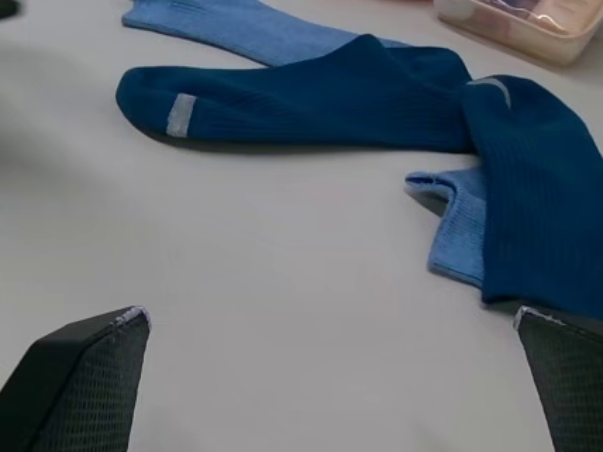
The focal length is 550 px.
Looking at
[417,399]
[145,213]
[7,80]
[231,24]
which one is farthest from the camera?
[231,24]

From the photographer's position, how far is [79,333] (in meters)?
0.08

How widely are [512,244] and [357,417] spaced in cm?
10.5

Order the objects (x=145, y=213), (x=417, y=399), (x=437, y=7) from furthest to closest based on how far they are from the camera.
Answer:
(x=437, y=7) → (x=145, y=213) → (x=417, y=399)

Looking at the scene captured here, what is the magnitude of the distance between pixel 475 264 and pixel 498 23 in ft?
0.91

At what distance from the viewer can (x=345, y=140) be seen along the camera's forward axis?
0.27 m

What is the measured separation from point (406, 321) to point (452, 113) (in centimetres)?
15.5

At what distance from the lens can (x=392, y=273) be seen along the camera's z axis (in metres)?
0.20

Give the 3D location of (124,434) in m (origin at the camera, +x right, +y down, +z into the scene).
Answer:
(-0.029, 0.035, 0.088)

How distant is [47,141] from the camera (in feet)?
0.73

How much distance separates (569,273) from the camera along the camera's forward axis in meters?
0.21

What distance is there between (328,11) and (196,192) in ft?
0.81

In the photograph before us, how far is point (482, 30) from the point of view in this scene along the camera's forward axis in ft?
1.41

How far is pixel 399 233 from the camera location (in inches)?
8.86

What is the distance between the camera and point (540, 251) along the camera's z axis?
21.7cm

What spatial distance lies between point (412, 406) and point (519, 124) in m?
0.20

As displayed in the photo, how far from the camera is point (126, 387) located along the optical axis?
0.09 meters

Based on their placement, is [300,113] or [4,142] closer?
[4,142]

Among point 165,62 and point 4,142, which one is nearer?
point 4,142

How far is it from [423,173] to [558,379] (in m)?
0.17

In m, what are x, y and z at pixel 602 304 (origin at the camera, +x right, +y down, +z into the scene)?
(0.110, 0.029, 0.200)

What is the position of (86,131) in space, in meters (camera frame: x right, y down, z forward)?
(-0.092, -0.040, 0.235)

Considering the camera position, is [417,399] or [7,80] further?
[7,80]
